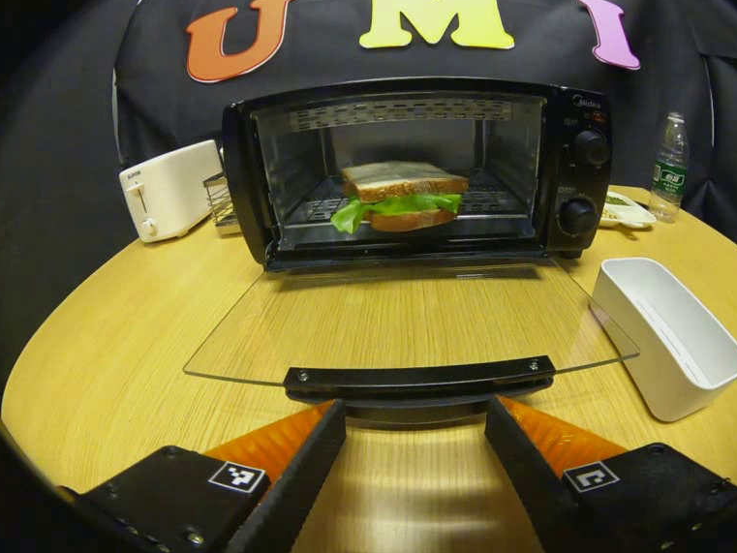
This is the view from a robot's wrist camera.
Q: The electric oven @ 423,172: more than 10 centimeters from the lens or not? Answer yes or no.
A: Yes
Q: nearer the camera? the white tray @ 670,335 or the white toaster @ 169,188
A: The white tray
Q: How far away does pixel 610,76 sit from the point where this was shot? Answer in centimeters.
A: Approx. 40.3 centimeters
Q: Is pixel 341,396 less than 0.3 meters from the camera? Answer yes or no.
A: Yes
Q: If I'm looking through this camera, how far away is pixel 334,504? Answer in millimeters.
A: Approx. 113 millimeters
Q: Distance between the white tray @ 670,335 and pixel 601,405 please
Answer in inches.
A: Approx. 3.5 inches
